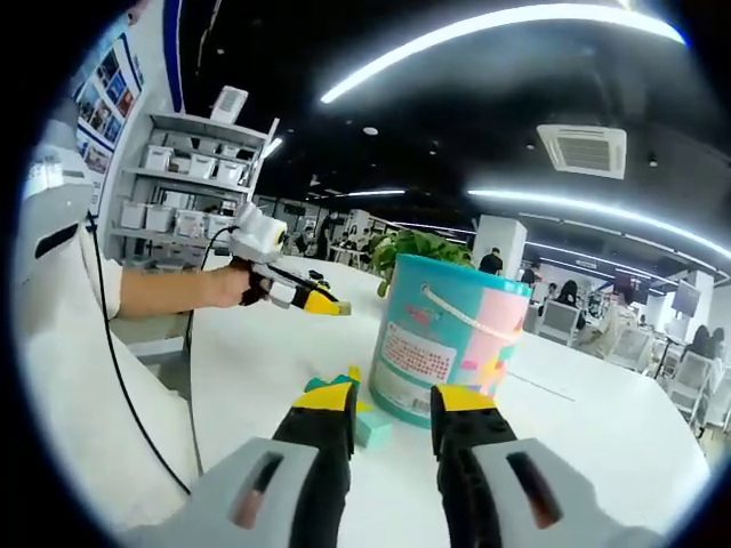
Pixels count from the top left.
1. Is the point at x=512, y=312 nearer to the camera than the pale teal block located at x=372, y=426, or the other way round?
pale teal block located at x=372, y=426
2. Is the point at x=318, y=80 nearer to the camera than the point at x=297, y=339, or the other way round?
point at x=297, y=339
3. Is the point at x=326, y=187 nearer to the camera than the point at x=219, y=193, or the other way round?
point at x=219, y=193
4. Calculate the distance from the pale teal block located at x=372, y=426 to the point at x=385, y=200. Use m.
6.31
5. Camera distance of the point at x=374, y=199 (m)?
6.04
